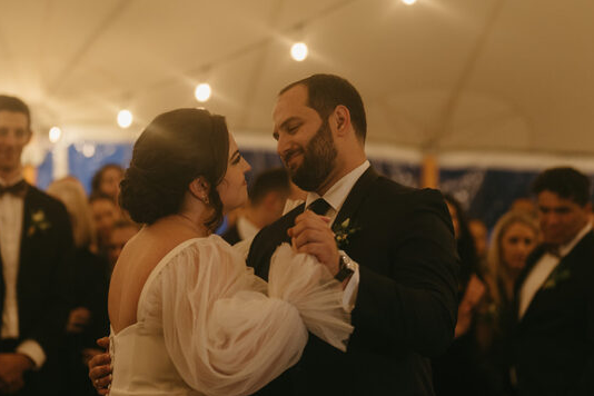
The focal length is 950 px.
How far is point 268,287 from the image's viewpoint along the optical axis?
6.67 feet

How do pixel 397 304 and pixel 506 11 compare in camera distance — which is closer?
pixel 397 304

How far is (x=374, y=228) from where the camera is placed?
86.3 inches

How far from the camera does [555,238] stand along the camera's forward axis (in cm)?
398

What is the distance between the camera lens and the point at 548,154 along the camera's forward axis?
759cm

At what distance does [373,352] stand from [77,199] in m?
2.85

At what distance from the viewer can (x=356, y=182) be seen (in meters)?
2.29

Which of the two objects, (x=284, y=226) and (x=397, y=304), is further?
(x=284, y=226)

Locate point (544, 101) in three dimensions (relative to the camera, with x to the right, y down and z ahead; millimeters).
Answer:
(1920, -746, 7318)

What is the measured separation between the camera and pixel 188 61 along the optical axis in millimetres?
6869

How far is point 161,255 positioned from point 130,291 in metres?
0.10

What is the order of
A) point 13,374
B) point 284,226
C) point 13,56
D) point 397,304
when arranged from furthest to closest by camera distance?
point 13,56 → point 13,374 → point 284,226 → point 397,304

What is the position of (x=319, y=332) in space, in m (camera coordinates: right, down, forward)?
(0.05, 0.27, 1.94)

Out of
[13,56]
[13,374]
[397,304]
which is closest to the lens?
[397,304]

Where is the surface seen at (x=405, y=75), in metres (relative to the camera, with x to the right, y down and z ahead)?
(0.82, -0.93, 7.14)

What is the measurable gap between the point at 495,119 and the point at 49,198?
14.6ft

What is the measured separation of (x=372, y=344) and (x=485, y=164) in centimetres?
568

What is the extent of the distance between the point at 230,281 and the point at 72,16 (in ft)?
15.9

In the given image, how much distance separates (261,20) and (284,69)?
479 millimetres

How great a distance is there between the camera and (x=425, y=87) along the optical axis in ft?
23.8

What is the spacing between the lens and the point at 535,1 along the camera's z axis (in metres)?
6.68

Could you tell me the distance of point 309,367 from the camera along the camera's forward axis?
7.11ft
